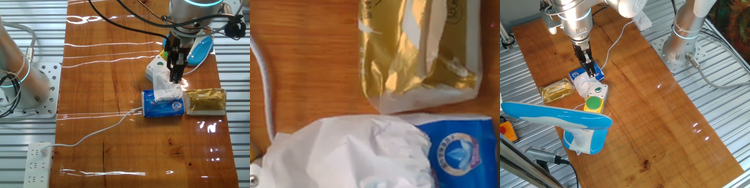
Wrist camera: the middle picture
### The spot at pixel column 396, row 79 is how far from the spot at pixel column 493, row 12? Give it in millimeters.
That's roughly 107 millimeters.

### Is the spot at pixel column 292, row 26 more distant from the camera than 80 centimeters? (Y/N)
N.

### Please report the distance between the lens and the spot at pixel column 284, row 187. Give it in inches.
13.9 inches.

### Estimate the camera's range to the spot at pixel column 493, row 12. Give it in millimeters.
It's 441 millimeters away.

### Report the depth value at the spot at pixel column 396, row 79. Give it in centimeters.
Depth: 39.3 centimeters.

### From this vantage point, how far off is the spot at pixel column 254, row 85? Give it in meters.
The camera is 0.424 meters from the spot at pixel column 254, row 85.

